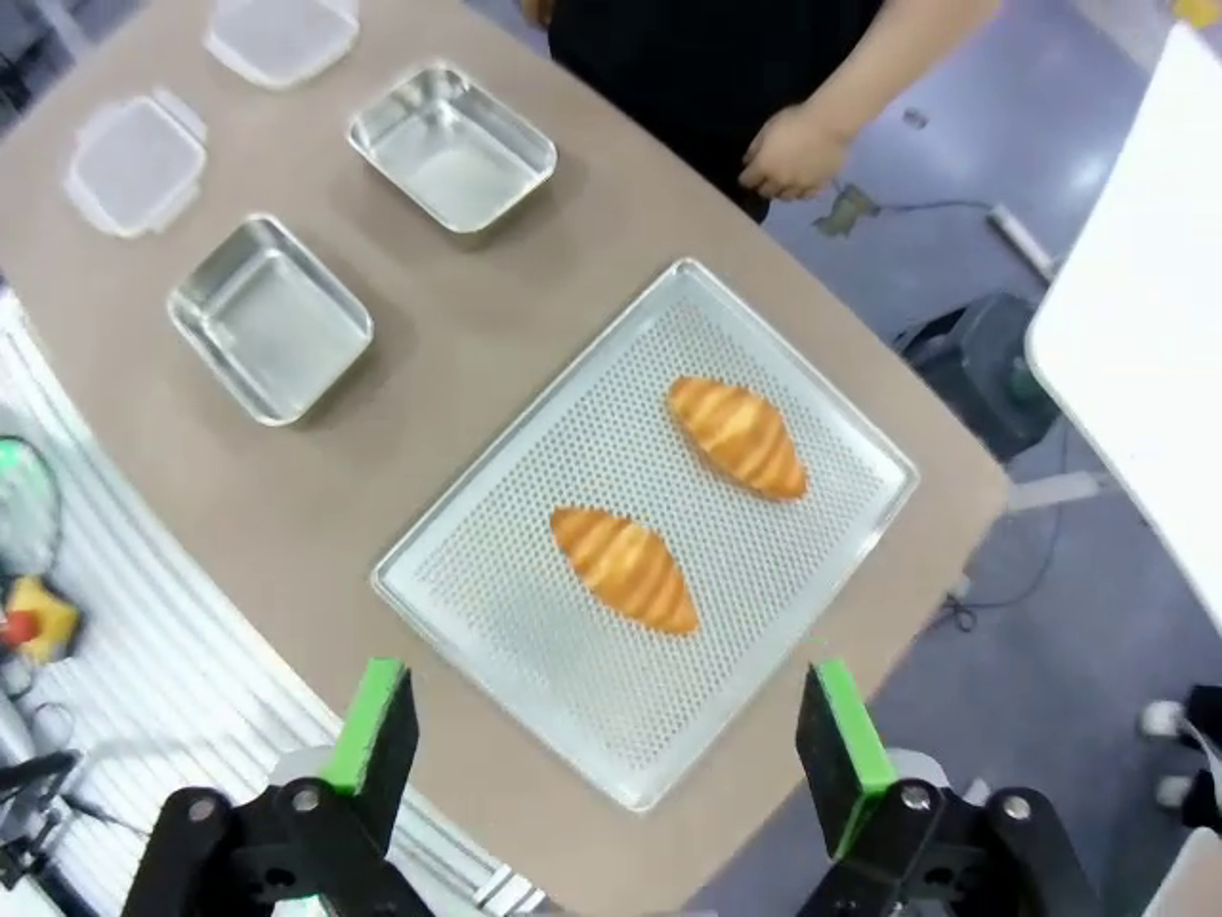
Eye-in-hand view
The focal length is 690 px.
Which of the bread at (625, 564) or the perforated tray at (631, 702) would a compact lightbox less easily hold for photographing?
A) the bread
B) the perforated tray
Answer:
B) the perforated tray
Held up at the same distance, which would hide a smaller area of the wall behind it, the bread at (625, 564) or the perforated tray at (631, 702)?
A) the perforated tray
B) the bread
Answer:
B) the bread
